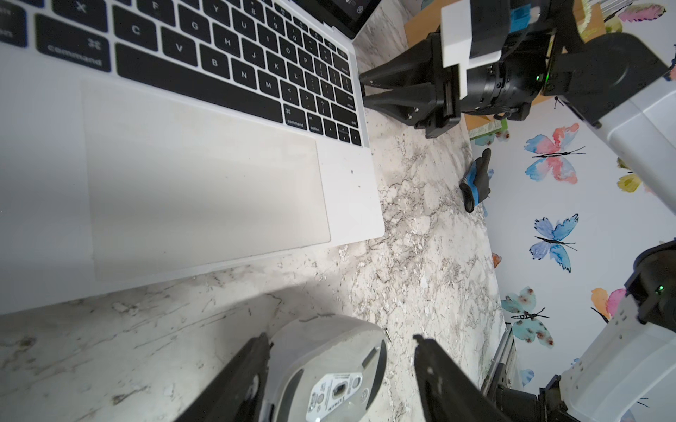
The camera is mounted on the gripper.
what's the forward distance to the laptop from the fingertips along the gripper's pointing direction
Measure in mm. Number only.
71
What two moves in the plane normal to the approach direction would put the TCP in line with the laptop? Measure in mm.
left: 86, up: 60
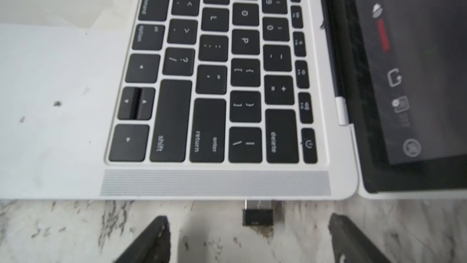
what's the forward distance to the laptop from the fingertips along the gripper's pointing direction
Measure in mm. Number only.
71
What two moves in the plane normal to the approach direction would put the TCP in line with the laptop? Measure in mm.
right: 20, up: 53
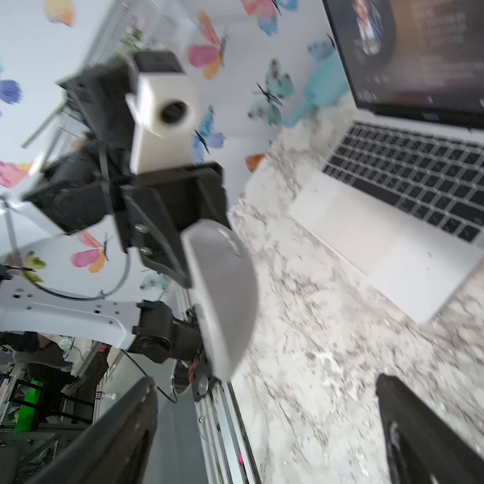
what's the forward distance to the laptop from the fingertips along the gripper's pointing direction
Measure in mm. Number only.
269
What two moves in the plane normal to the approach direction would put the TCP in line with the laptop? Measure in mm.
right: 219, up: 105
